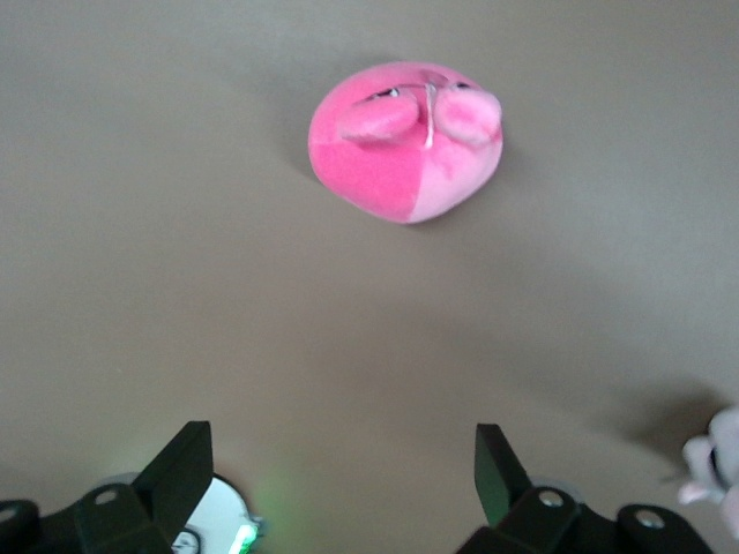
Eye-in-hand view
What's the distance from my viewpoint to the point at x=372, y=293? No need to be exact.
Approximately 55 cm.
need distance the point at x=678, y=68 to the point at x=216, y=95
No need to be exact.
roughly 47 cm
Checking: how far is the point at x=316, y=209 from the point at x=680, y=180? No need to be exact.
They're about 40 cm apart.
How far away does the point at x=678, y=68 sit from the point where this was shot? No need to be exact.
About 45 cm from the camera.
